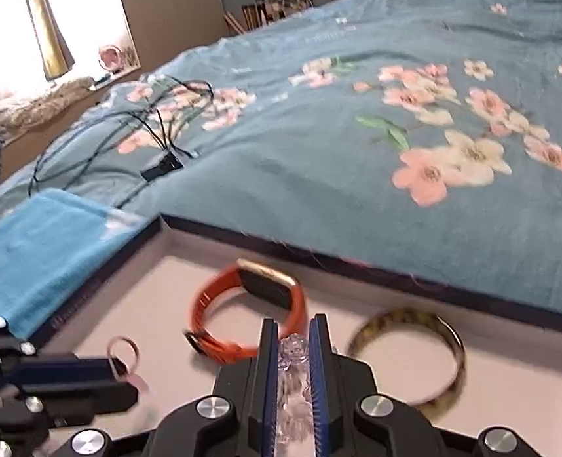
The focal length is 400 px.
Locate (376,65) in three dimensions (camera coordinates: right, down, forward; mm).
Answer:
(170, -290, 663)

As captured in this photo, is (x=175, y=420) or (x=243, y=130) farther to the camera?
(x=243, y=130)

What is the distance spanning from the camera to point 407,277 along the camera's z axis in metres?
0.201

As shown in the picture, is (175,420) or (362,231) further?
(362,231)

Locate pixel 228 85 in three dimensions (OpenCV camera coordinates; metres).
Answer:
(-0.130, -0.354, 0.951)

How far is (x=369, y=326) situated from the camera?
20.6cm

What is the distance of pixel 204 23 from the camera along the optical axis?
251.4 centimetres

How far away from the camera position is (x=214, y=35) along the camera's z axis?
2.624 meters

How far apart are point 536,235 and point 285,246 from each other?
25.1 cm

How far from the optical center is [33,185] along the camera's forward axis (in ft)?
2.562

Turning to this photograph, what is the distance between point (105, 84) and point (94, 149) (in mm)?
1636

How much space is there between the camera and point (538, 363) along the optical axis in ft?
0.550

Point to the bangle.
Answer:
(410, 362)

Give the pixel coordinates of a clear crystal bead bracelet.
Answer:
(293, 368)

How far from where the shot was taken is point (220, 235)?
268 millimetres

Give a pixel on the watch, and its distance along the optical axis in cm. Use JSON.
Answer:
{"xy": [249, 309], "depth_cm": 24.1}

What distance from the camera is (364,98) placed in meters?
0.543

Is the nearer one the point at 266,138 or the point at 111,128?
the point at 266,138

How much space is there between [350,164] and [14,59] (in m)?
2.434

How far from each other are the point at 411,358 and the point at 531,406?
2.70 inches
